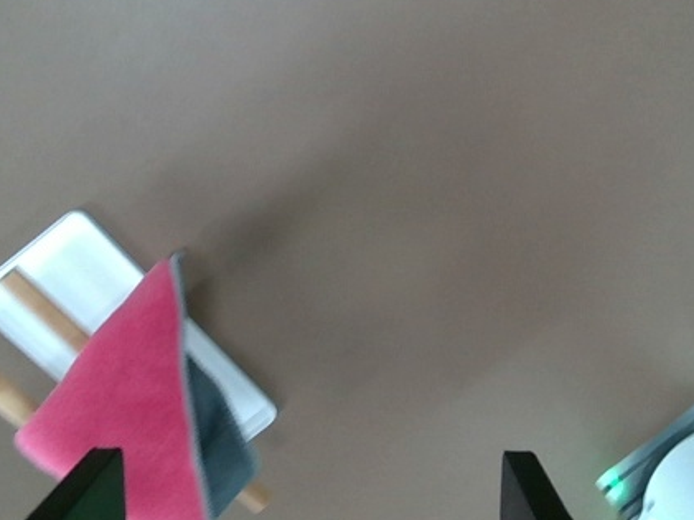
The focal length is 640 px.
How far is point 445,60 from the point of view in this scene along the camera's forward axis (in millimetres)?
488

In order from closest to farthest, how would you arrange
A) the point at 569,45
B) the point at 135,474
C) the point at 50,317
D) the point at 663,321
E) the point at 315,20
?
the point at 135,474 → the point at 50,317 → the point at 315,20 → the point at 569,45 → the point at 663,321

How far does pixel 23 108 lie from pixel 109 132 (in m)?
0.059

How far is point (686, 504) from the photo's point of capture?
0.628 meters

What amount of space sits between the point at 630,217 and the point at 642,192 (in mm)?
24

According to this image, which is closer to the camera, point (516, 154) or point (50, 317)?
point (50, 317)

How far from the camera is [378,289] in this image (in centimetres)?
54.2

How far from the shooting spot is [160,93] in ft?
1.500

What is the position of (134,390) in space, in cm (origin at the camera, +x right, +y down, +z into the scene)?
(-11.3, 6.9, 34.5)

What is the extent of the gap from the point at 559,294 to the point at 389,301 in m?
0.159

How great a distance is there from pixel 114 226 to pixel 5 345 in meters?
0.126

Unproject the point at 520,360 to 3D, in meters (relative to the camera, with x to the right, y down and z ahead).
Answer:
(0.160, 0.092, 0.594)

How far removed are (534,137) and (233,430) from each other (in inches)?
12.95

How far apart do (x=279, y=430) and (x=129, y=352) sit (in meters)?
0.240

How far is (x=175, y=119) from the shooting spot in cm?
46.5

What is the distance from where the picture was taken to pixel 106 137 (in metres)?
0.460

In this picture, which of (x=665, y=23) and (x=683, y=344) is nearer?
(x=665, y=23)

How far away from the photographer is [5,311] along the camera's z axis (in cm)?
48.8

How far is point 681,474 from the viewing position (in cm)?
64.0

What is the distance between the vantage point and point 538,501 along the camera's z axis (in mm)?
126

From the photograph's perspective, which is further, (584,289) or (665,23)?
(584,289)

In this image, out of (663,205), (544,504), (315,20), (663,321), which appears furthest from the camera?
(663,321)

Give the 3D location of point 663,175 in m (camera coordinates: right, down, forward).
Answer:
(0.282, -0.075, 0.559)
